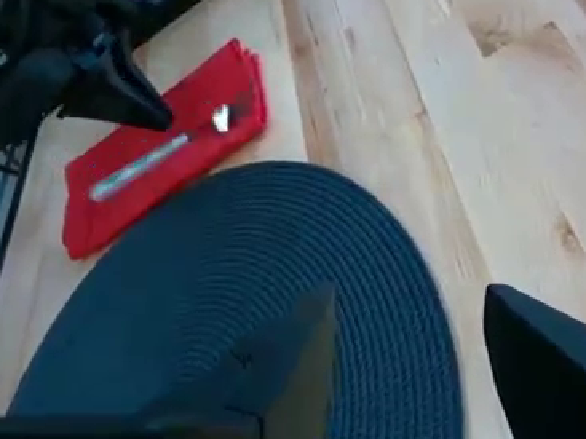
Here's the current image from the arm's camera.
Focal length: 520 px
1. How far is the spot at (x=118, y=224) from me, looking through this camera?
Looks like 48.1 cm.
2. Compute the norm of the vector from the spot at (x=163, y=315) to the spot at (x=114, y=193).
It comes to 16.6 cm.
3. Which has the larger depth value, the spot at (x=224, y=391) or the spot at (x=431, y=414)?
The spot at (x=431, y=414) is further away.
